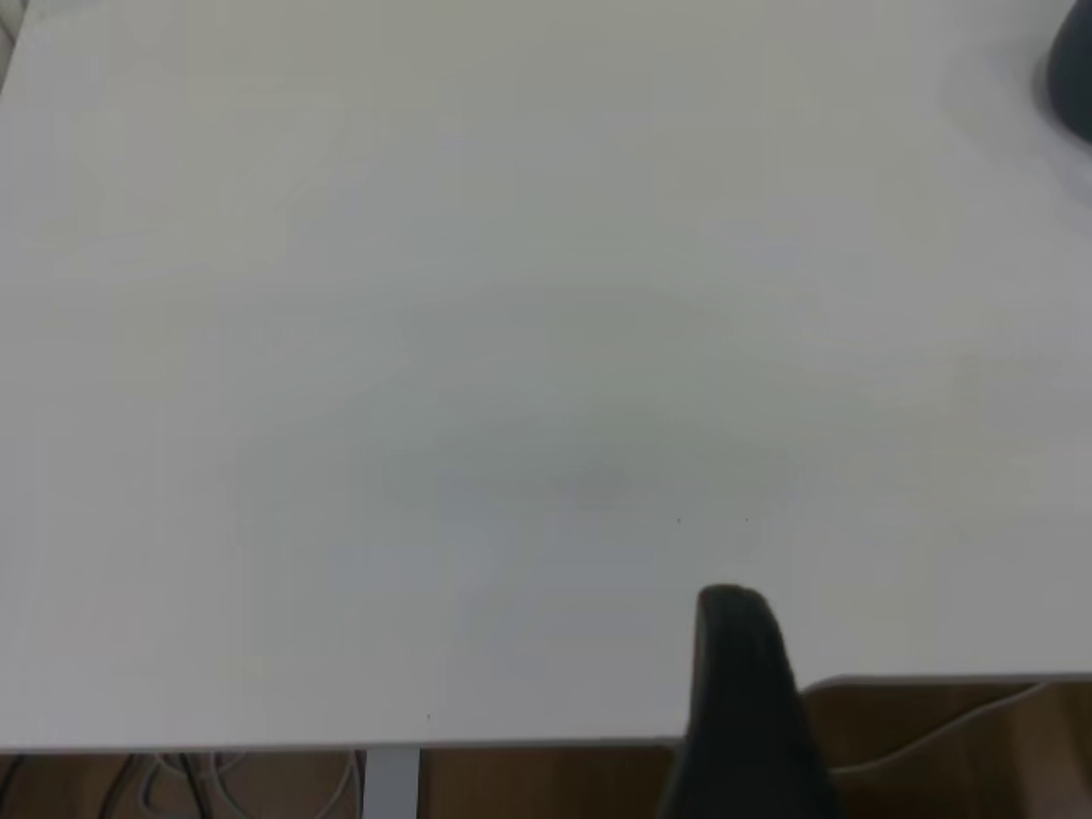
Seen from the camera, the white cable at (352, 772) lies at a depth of 1170 mm.
